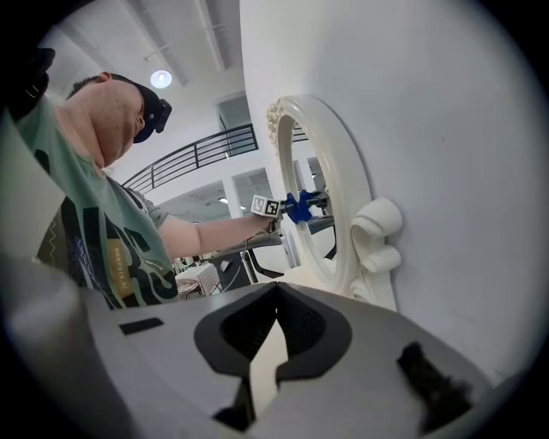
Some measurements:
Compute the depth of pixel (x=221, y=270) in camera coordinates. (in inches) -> 45.2 inches
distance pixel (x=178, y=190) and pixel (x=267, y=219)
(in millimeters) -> 3760 millimeters
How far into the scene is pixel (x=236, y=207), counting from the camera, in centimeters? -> 318.5 centimeters
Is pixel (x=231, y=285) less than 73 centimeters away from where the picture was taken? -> nope
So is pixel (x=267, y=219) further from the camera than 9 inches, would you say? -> yep
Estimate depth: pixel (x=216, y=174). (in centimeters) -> 317.4 centimeters
